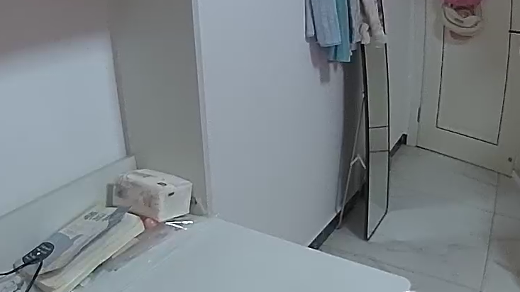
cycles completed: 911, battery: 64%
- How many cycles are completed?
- 911 cycles
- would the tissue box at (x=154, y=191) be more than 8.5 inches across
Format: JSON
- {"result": false}
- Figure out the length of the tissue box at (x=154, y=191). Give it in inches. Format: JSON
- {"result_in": 6.2}
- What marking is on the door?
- The pale door has a thin dark line forming a rectangular panel outline.
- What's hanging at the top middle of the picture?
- Some clothes
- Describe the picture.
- A white table with a pack of tissues and some book-like items stands by a wall, with hanging clothes, a leaning mirror and a door beyond.
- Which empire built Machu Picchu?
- The Inca Empire
